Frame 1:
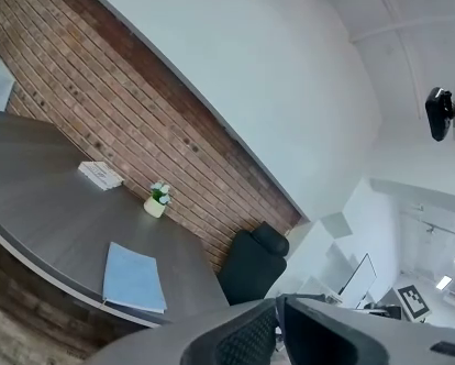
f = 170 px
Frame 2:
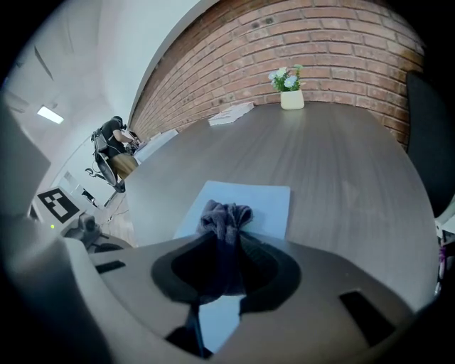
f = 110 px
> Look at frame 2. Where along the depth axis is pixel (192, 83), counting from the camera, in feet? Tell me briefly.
About 2.1 feet.
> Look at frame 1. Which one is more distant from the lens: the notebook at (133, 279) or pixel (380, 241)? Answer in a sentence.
It would be pixel (380, 241).
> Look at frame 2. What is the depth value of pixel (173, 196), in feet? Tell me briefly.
0.8 feet.
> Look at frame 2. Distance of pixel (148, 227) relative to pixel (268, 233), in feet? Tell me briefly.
Estimated: 0.8 feet.
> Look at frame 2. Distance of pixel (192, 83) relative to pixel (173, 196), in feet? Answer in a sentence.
That's roughly 2.9 feet.
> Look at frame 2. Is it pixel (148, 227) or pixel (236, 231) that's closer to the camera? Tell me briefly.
Pixel (236, 231), by the look of it.
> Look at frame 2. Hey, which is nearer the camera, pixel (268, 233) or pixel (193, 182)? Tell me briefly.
Going with pixel (268, 233).
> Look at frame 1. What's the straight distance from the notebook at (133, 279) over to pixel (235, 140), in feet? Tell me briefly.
Best guess: 3.3 feet.
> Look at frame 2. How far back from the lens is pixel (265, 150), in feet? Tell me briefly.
0.8 feet, roughly.
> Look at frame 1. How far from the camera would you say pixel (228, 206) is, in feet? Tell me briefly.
Depth: 4.0 feet.
